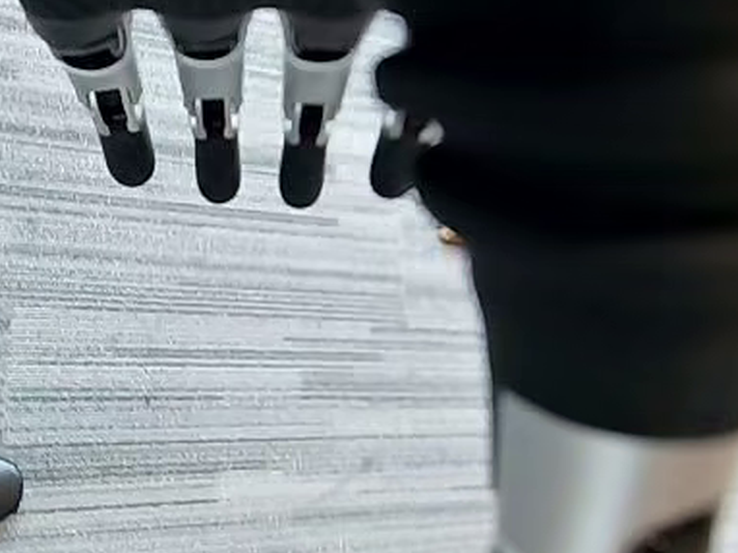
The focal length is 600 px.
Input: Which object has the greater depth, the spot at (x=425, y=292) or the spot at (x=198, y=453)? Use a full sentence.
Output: Of the pair the spot at (x=425, y=292) and the spot at (x=198, y=453), the one farther out is the spot at (x=425, y=292).
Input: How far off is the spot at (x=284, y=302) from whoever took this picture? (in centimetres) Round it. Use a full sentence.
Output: Along the camera's viewing axis, the spot at (x=284, y=302) is 67 cm out.
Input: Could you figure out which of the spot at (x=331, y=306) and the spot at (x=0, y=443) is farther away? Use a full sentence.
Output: Of the spot at (x=331, y=306) and the spot at (x=0, y=443), the more remote from the camera is the spot at (x=331, y=306).
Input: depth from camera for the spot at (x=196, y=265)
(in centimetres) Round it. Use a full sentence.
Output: From where the picture was taken, the spot at (x=196, y=265) is about 63 cm away.
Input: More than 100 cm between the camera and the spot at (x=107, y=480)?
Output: no
